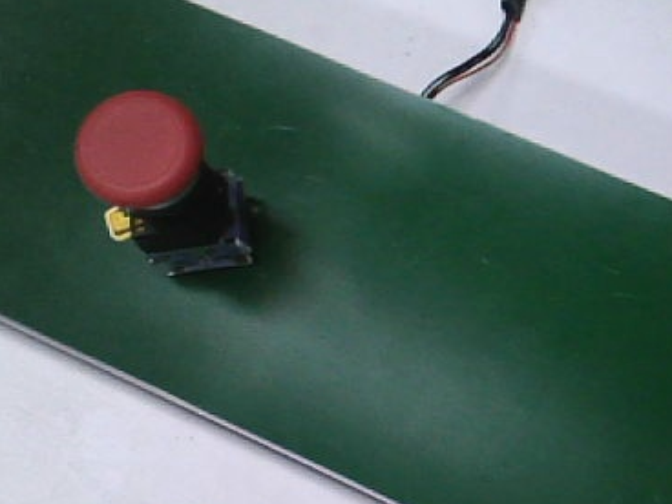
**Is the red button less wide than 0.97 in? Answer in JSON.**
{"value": false}

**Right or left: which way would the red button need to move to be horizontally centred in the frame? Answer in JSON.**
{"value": "right"}

